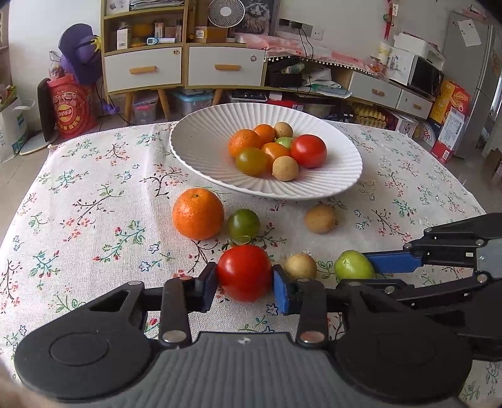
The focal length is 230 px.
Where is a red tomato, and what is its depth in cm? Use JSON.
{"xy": [244, 272], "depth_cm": 13.8}
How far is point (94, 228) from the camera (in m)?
0.18
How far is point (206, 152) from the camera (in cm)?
23.6
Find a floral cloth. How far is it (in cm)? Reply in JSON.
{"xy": [94, 220], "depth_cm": 18.6}
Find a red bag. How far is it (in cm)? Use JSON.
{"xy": [71, 110], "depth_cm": 83.6}
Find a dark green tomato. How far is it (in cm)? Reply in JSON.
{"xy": [243, 223], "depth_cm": 17.7}
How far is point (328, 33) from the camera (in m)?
1.07
